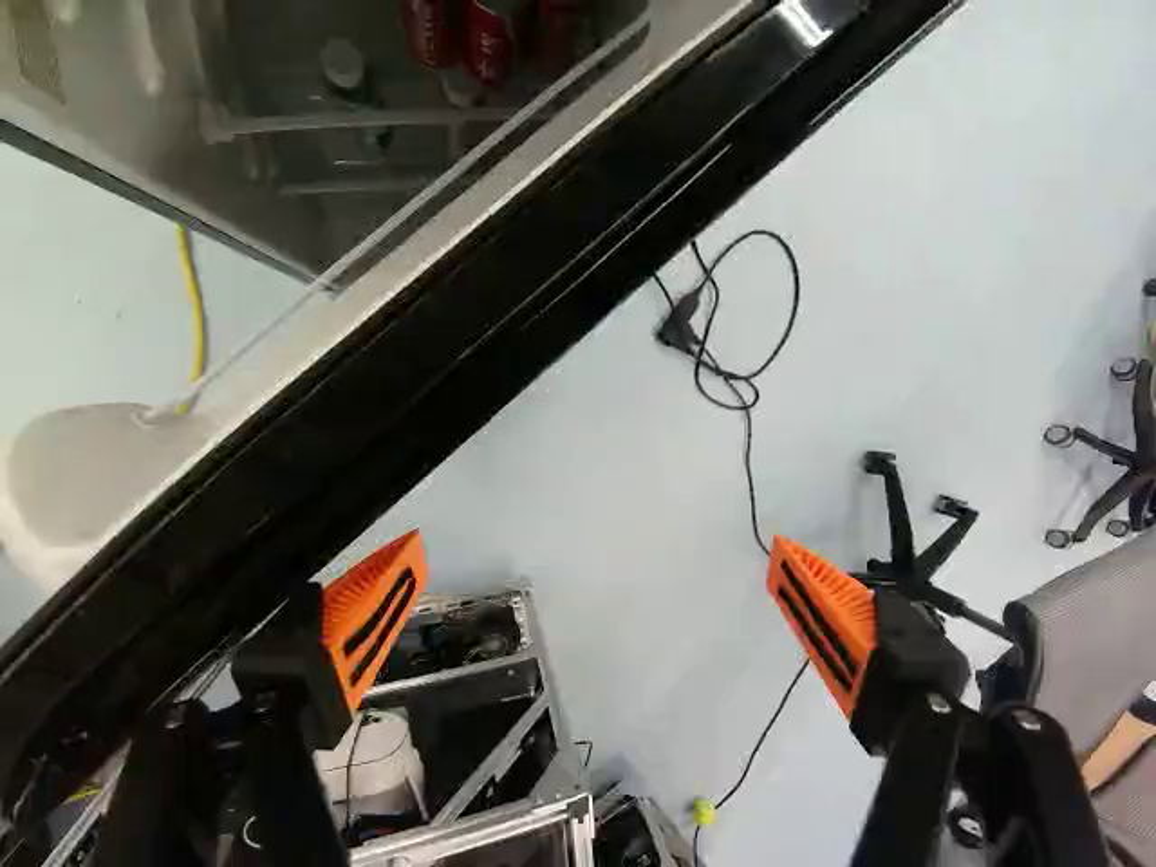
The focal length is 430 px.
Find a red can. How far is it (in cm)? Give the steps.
Location: (427, 37)
Edge pixels: (407, 34), (454, 34)
Size in pixels = 454 - 407 = 47 px
Actual size ≈ 4.1 cm
Depth = focal length * actual size / size in pixels = 430 * 4.1 / 47 = 37.5 cm
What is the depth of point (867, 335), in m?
1.131
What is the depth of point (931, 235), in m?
1.122
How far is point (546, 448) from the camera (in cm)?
94.9
